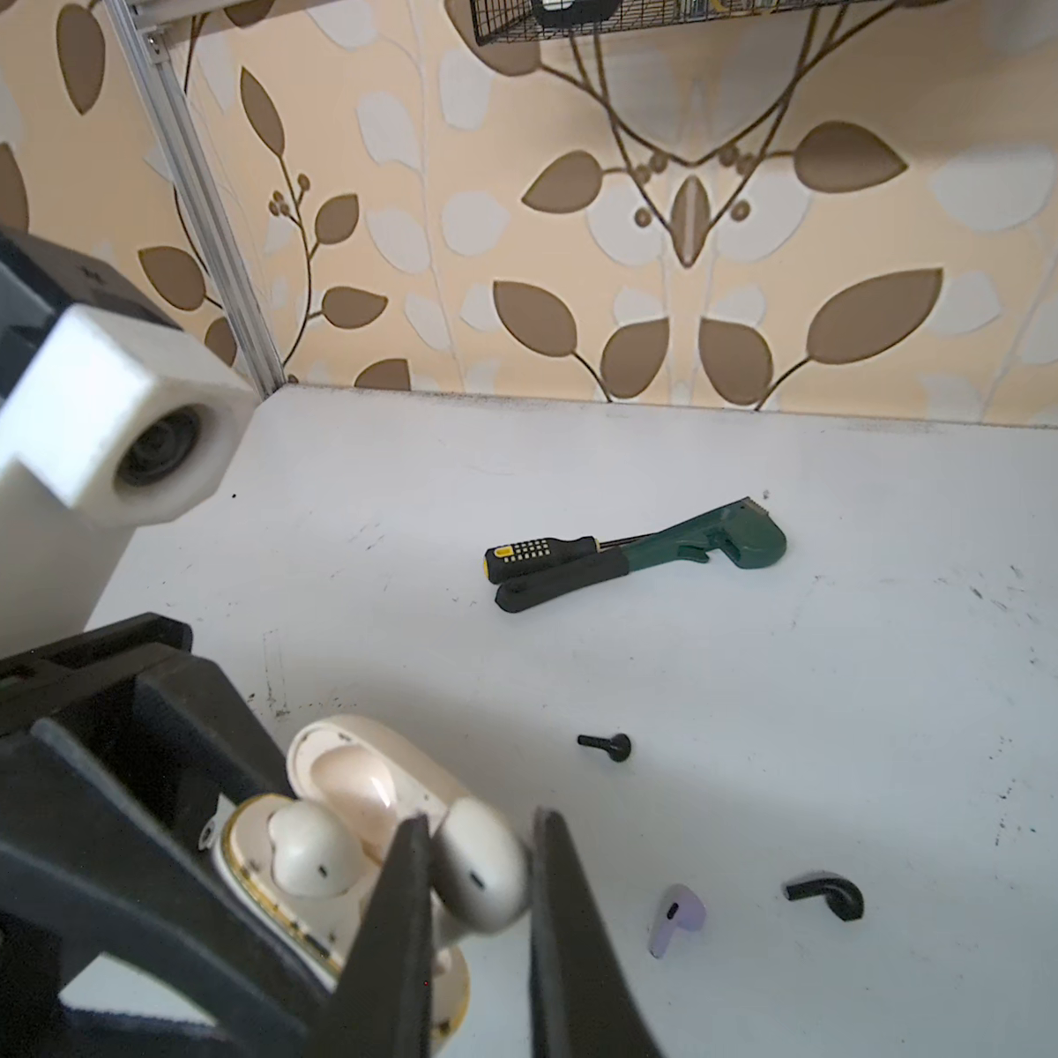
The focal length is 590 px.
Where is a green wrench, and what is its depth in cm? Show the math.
Pixel: (710, 540)
Endpoints: (508, 578), (780, 528)
Size in the image = √((780 − 508)² + (578 − 528)²) = 277 px
Physical size ≈ 20.9 cm
Distance = focal length × physical size ÷ size in the image = 590 × 20.9 ÷ 277 = 44.5 cm
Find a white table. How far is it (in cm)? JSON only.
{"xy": [895, 686], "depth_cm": 36.6}
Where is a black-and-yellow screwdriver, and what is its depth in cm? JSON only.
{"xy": [535, 554], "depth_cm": 47.0}
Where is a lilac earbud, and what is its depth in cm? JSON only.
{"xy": [679, 915], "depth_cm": 28.4}
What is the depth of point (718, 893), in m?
0.298
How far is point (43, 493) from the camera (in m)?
0.108
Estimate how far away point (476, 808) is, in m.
0.097
